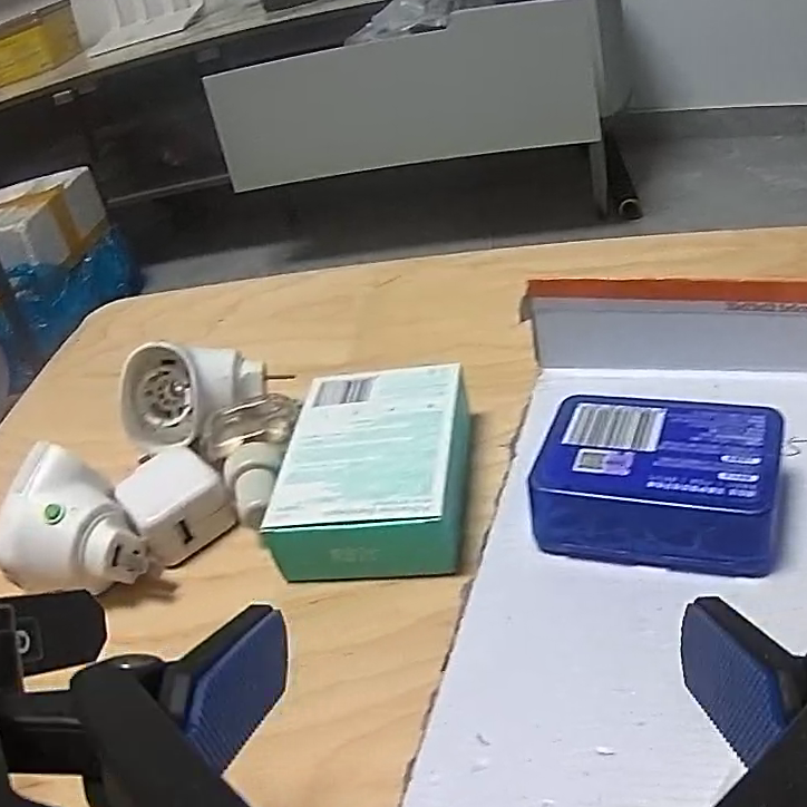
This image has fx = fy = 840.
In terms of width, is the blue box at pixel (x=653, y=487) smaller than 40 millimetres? no
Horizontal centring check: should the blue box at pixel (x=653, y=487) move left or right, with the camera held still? left
